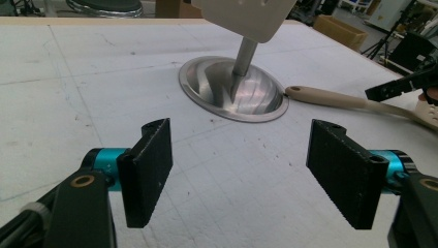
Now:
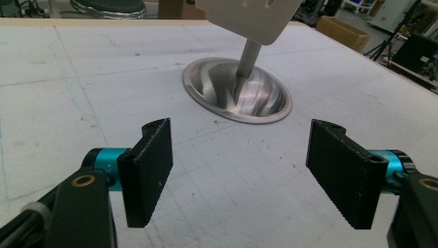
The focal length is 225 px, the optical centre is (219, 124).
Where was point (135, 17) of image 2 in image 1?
[132, 16]
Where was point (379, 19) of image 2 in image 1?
[376, 17]
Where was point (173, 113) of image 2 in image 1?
[169, 112]
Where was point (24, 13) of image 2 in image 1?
[19, 12]
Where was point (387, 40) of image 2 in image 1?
[384, 39]
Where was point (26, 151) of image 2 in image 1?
[19, 151]
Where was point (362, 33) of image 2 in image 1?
[359, 32]
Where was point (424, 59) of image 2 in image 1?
[420, 58]
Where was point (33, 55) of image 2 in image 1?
[27, 54]
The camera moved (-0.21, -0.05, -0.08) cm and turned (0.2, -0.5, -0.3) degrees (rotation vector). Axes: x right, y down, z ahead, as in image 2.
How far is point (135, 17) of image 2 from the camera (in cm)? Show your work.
Same point in image 1: (132, 16)
Lens distortion: small
With the camera's turn undone = (132, 16) rotated by (-0.2, 0.5, 0.3) degrees = (135, 17)
Disparity in x = 135 − 135 = 0 px, too small to triangulate
Estimated depth ≈ 101.1 cm
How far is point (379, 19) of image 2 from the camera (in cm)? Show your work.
Same point in image 1: (376, 17)
Lens distortion: small
With the camera's turn undone = (376, 17) rotated by (-0.2, 0.5, 0.3) degrees = (379, 18)
Disparity in y = 18 − 19 = -1 px, too small to triangulate
Estimated depth ≈ 376.7 cm
